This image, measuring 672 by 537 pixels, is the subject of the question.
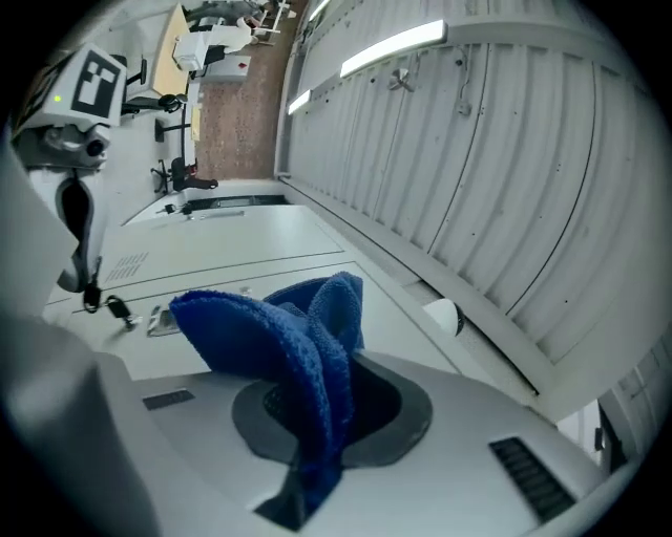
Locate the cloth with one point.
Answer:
(281, 341)

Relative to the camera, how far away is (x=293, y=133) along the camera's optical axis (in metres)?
3.507

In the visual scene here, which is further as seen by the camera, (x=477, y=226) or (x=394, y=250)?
(x=394, y=250)

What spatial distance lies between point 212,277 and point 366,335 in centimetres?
18.0

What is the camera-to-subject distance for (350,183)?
6.400 feet

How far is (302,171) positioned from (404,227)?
301.2cm

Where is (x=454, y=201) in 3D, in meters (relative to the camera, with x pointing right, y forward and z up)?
(0.842, 0.945, 0.480)

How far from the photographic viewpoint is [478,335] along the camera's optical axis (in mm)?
767

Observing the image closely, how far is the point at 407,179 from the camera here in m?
1.243

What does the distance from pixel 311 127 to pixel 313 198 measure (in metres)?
1.759

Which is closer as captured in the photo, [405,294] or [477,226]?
[405,294]

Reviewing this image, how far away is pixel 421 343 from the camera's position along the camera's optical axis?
0.452ft

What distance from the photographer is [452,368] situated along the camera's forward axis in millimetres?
116

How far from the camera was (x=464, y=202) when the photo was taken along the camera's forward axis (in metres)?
0.882

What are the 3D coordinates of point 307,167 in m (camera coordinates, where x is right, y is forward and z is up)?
(-0.655, 3.067, 2.189)

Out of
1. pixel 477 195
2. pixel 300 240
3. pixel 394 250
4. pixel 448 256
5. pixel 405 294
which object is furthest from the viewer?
pixel 394 250

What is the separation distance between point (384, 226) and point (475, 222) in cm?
86.1

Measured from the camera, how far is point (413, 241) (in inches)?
51.91
